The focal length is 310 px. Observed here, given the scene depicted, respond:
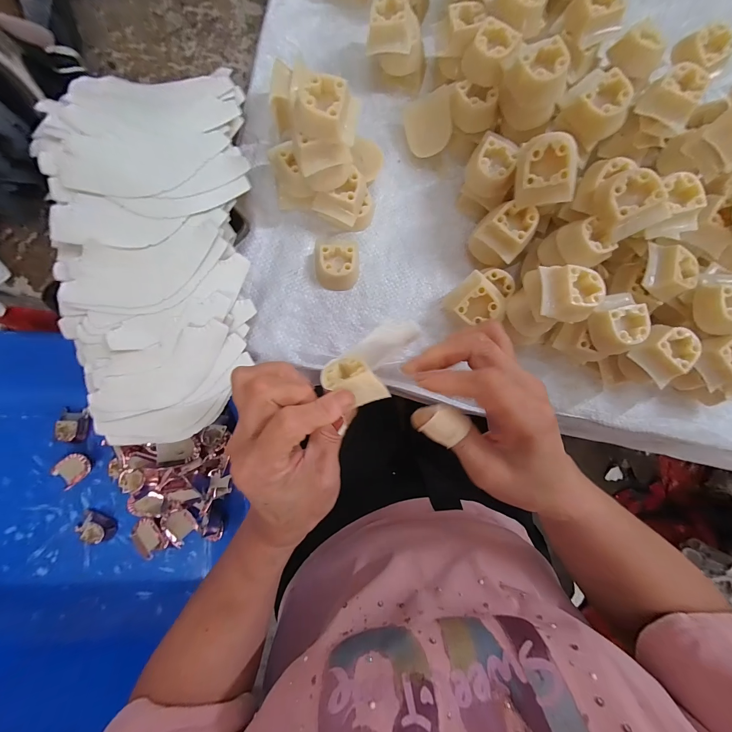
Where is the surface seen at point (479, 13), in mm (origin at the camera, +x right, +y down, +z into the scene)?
(93, -290, 257)

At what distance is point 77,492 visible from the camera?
487 millimetres

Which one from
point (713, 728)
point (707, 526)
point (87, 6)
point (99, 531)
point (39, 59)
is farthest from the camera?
point (707, 526)

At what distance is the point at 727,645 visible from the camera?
0.601 feet

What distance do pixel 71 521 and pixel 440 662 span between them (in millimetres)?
595

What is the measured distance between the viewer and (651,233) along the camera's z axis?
0.24 meters

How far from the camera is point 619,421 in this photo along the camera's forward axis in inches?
11.81

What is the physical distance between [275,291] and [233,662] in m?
0.28

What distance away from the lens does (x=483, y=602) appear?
22.0 cm

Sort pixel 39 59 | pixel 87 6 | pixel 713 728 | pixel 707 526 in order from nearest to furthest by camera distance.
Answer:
pixel 713 728 → pixel 39 59 → pixel 87 6 → pixel 707 526

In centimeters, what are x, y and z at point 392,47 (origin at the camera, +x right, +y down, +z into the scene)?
(2.3, -27.0, 26.5)

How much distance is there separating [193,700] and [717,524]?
1.43 metres

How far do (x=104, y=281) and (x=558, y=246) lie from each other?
0.35 meters

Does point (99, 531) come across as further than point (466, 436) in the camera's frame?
Yes

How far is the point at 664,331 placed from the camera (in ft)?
0.79

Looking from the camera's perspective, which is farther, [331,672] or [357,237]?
[357,237]

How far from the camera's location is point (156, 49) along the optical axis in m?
0.28

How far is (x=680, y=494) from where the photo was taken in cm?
101.1

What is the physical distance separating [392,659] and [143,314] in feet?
0.93

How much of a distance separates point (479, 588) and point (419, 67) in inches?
17.36

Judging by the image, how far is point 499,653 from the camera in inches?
7.12

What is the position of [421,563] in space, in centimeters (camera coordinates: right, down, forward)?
(4.5, 16.0, 25.3)

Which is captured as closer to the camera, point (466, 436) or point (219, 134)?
point (466, 436)
